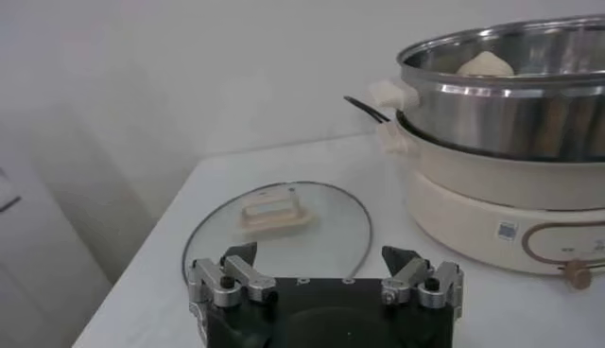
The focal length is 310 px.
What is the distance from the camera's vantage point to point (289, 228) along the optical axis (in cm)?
47.3

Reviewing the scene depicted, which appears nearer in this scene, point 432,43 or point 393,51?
point 432,43

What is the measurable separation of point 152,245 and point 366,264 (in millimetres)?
345

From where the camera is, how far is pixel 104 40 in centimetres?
63.0

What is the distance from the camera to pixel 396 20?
59.2 cm

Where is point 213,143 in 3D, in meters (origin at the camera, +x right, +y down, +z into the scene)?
(-0.216, -0.076, 0.738)

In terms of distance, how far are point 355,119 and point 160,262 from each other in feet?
1.57

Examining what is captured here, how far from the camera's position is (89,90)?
685mm

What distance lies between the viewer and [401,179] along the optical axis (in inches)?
21.35

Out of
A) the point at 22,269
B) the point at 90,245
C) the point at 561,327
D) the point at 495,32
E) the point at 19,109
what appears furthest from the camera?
the point at 90,245

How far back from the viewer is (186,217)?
556mm

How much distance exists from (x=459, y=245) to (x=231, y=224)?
1.094 feet

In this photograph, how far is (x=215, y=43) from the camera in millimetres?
625

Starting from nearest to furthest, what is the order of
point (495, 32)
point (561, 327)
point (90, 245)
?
point (561, 327) < point (495, 32) < point (90, 245)

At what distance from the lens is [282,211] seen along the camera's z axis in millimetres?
446

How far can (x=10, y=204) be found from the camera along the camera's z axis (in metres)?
0.60

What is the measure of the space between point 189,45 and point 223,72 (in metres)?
0.08

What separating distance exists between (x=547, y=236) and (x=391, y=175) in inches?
10.78

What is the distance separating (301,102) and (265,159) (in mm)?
147

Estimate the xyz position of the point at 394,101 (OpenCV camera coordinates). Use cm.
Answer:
(10.0, -8.1, 34.2)

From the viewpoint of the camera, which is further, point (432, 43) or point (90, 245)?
point (90, 245)

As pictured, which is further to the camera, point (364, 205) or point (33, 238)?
point (33, 238)

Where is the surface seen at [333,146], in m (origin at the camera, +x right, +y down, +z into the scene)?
(0.064, -0.064, 0.687)
